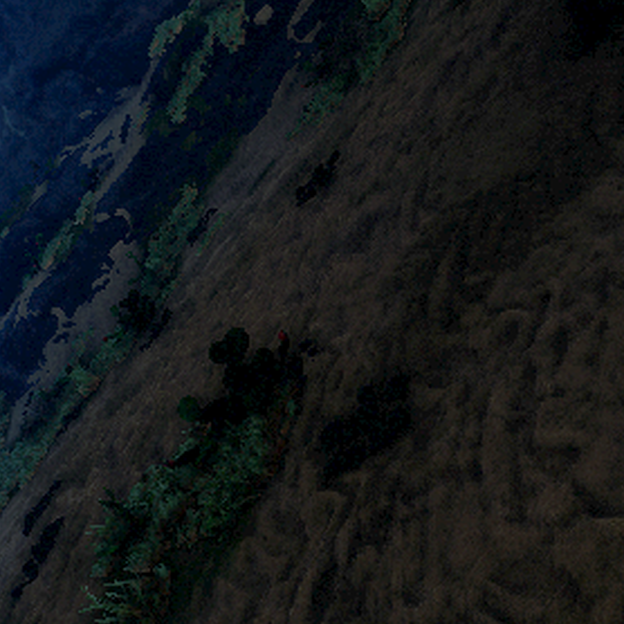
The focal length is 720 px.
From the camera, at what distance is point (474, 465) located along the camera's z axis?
3102 mm

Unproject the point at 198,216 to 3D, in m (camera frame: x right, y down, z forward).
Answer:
(-2.05, -1.87, 13.97)

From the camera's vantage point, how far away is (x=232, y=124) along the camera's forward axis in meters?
14.4

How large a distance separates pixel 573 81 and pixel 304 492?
3020 mm

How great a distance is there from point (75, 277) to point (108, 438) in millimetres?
8558

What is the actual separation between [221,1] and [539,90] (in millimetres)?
13392

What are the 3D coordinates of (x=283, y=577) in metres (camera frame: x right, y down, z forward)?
(-0.12, 1.40, 3.98)

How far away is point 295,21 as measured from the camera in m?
13.2

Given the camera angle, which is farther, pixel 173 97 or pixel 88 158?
pixel 88 158

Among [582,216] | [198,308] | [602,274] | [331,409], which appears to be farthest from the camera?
[198,308]

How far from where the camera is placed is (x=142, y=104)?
17297 millimetres

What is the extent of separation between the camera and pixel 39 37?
22365 millimetres

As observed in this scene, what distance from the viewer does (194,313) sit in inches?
391

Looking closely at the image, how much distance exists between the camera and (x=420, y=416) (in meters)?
3.70

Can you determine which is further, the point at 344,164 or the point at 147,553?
the point at 344,164

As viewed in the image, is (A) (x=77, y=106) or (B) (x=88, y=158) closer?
(B) (x=88, y=158)

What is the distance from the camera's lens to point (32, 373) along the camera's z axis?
58.9 feet

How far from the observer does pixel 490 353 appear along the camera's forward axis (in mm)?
3441

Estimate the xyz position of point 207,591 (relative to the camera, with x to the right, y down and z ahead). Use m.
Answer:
(-0.60, 1.70, 4.68)

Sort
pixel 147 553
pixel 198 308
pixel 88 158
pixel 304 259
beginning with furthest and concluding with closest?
pixel 88 158, pixel 198 308, pixel 304 259, pixel 147 553

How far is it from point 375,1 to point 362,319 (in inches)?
292

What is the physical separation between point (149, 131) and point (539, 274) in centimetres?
1440

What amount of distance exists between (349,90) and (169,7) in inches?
513
